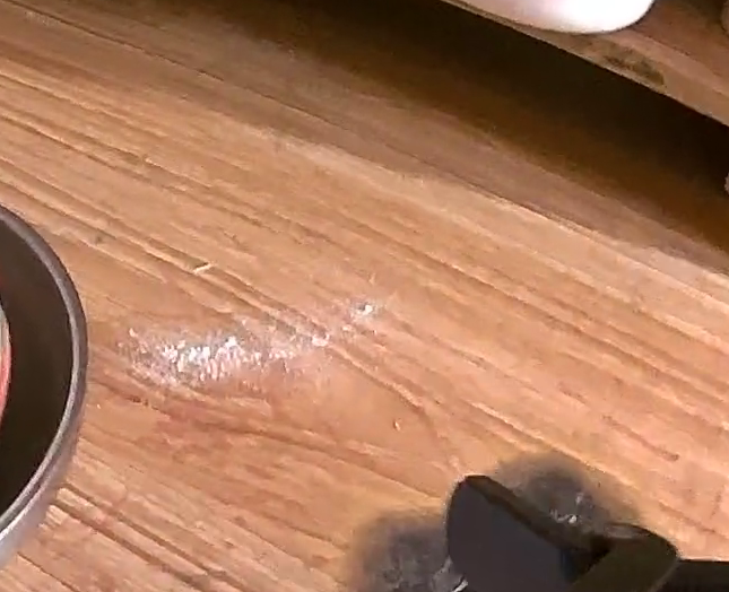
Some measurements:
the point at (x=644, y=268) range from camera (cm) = 31.6
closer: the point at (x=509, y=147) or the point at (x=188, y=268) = point at (x=188, y=268)
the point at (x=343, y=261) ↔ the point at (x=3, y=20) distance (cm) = 20.2
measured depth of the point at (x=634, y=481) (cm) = 24.7
